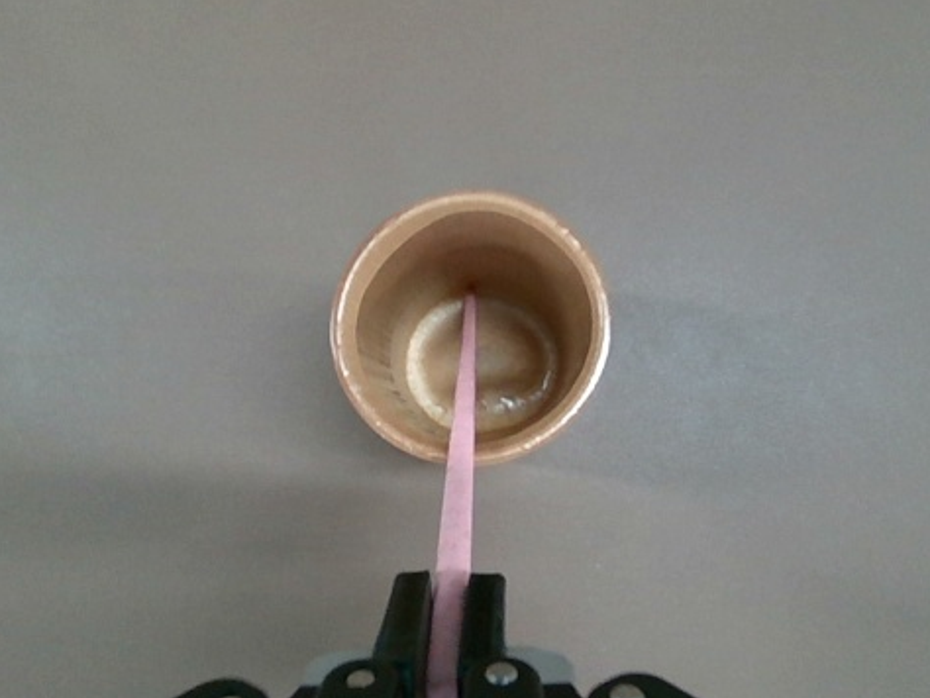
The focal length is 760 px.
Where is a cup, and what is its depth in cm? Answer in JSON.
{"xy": [497, 248], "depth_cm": 26.0}
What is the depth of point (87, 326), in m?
0.35
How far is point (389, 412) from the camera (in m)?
0.23
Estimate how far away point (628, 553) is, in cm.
33.3
